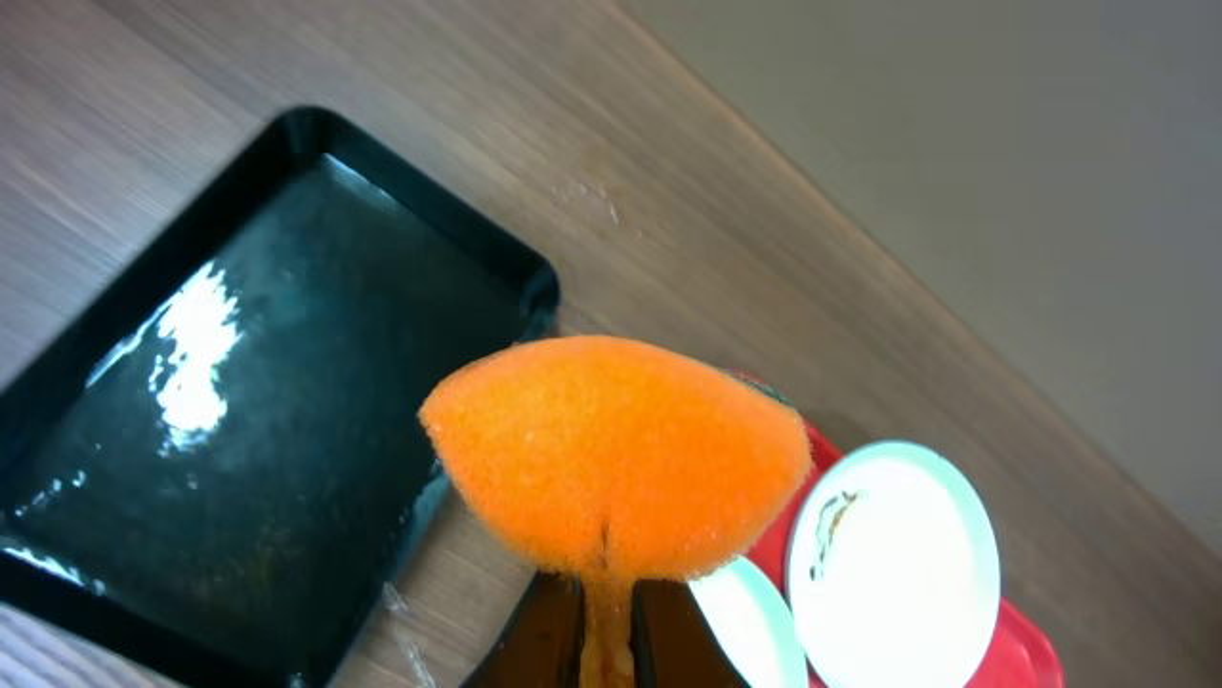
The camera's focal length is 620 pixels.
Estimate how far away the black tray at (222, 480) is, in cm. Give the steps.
Real span: about 27.7 cm
Opposite edges: (99, 643), (404, 162)
Apparent span = sqrt((404 - 99)^2 + (643 - 162)^2) = 570 px
Depth = focal length * real span / apparent span = 620 * 27.7 / 570 = 30.1 cm
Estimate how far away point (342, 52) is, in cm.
40.2
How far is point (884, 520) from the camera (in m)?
0.46
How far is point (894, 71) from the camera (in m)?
0.43
